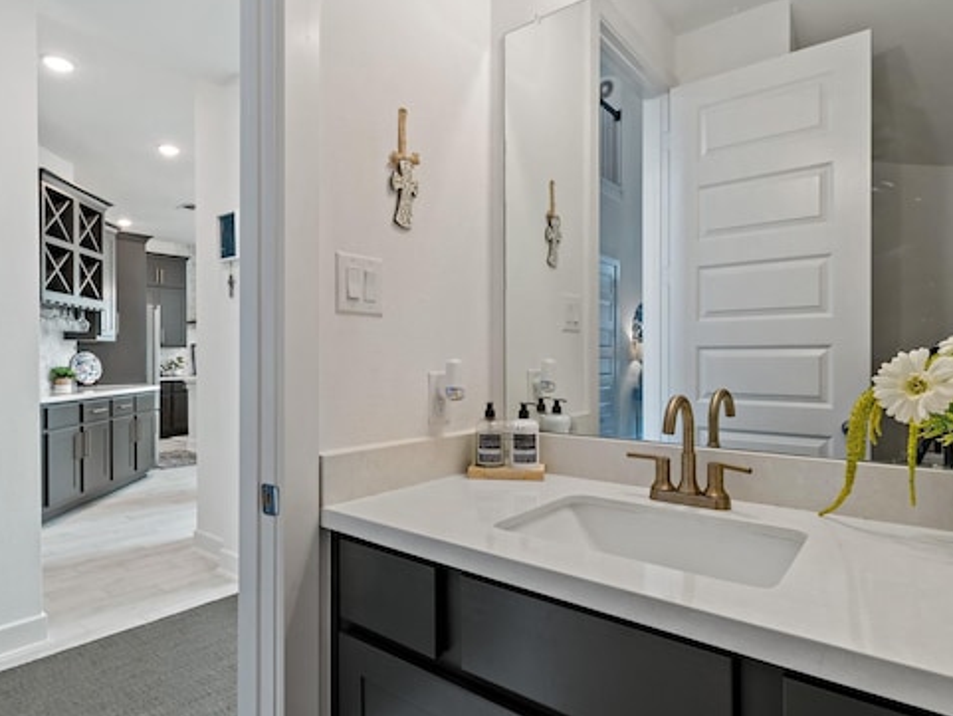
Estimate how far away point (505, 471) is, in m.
1.417
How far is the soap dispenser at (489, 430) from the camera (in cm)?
145.4
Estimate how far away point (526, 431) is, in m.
1.437
